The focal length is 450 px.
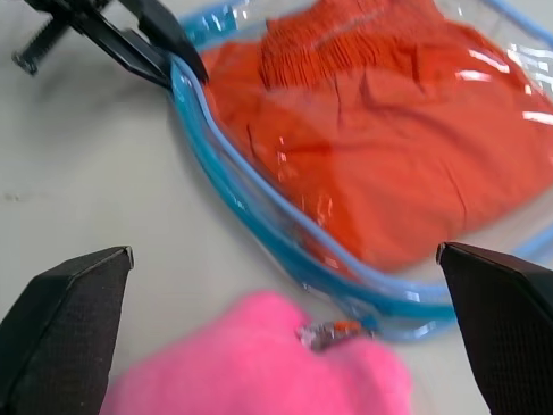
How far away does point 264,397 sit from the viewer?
12.6cm

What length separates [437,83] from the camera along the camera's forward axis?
246 millimetres

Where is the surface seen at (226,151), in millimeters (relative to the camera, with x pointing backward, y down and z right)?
(-223, -27, -25)

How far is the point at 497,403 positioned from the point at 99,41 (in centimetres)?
25.5

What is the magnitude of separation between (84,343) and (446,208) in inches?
6.96

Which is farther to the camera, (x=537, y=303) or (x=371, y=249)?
(x=371, y=249)

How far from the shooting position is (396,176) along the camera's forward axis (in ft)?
0.706

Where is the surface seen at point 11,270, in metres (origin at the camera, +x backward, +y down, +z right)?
(-0.205, 0.029, -0.124)

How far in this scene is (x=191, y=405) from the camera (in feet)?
0.408

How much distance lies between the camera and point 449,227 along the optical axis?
0.205 meters

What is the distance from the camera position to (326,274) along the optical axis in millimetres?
189

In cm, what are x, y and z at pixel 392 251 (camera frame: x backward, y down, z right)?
(-19.6, 1.9, 5.1)

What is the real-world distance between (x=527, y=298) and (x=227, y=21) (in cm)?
29.5

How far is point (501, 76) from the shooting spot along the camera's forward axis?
0.253m

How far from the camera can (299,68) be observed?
0.848 ft

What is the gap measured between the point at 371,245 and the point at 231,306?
2.64 inches

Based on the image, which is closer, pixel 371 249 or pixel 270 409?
pixel 270 409

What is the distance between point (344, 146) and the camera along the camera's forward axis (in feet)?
0.727

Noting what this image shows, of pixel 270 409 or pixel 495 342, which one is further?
pixel 270 409

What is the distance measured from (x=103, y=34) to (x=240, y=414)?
0.218 meters

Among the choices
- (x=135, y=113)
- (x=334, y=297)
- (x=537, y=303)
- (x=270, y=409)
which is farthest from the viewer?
(x=135, y=113)

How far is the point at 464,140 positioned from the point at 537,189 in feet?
0.137

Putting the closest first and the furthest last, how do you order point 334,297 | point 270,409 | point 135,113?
point 270,409 < point 334,297 < point 135,113
